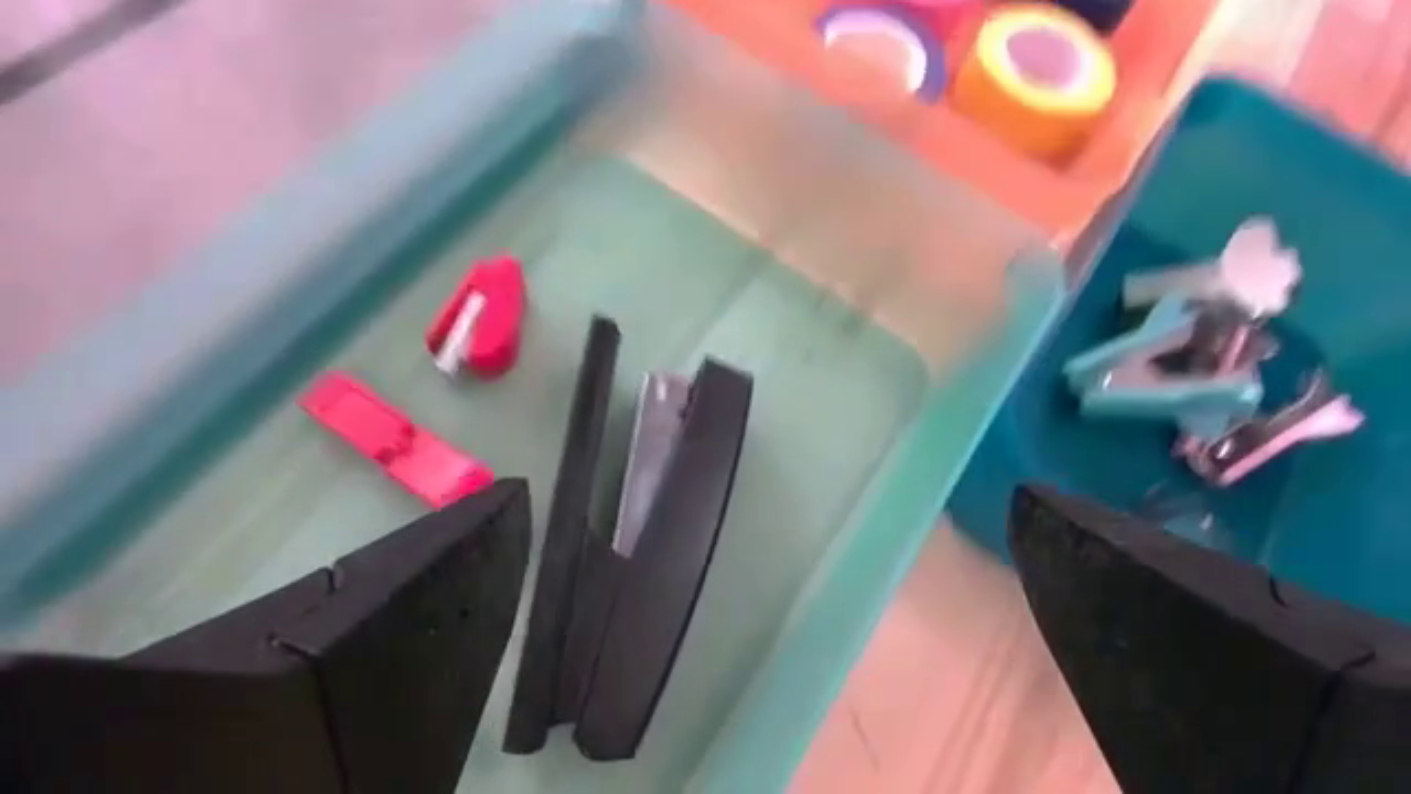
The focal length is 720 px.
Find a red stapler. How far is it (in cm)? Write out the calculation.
Location: (437, 473)
Edge pixels: (379, 465), (409, 419)
Size in pixels = sqrt((409 - 379)^2 + (465 - 419)^2) = 55 px
True size: about 1.6 cm
Distance = focal length * true size / size in pixels = 720 * 1.6 / 55 = 20.9 cm
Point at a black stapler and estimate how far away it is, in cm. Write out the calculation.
Location: (620, 583)
Edge pixels: (548, 533), (706, 567)
Size in pixels = sqrt((706 - 548)^2 + (567 - 533)^2) = 162 px
True size: about 4.3 cm
Distance = focal length * true size / size in pixels = 720 * 4.3 / 162 = 19.1 cm
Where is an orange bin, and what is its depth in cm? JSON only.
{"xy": [1054, 195], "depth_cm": 21.5}
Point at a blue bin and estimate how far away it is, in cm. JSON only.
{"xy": [1251, 162], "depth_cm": 26.2}
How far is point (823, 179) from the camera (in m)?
0.241
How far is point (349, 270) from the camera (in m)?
0.220
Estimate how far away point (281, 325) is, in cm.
21.0
